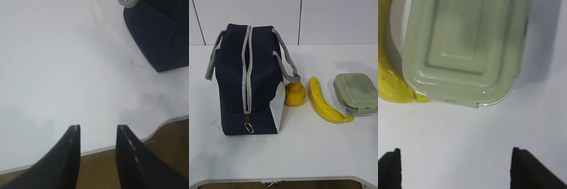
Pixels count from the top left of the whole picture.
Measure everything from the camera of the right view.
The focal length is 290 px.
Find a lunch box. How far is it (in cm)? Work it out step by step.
Position in the image: (467, 36)
Edges: (406, 27), (524, 45)
Size in pixels = sqrt((524 - 406)**2 + (45 - 27)**2) = 119 px
True size ~ 10.6 cm
Depth = focal length * true size / size in pixels = 290 * 10.6 / 119 = 25.8 cm
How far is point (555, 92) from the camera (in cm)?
29.0
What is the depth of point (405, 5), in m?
0.328
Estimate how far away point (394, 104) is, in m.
0.323
